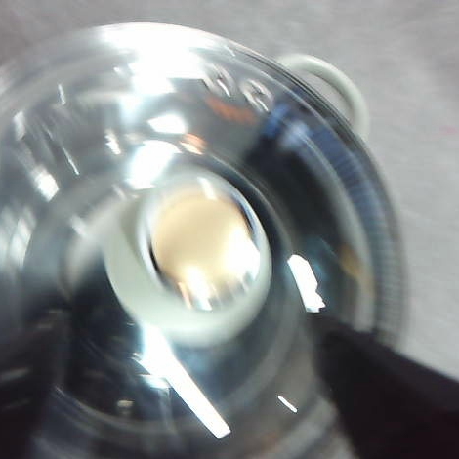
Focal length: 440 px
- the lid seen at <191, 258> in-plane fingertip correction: right by 1 mm and up by 5 mm
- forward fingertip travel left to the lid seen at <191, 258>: 39 mm
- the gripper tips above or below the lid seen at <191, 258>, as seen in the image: below
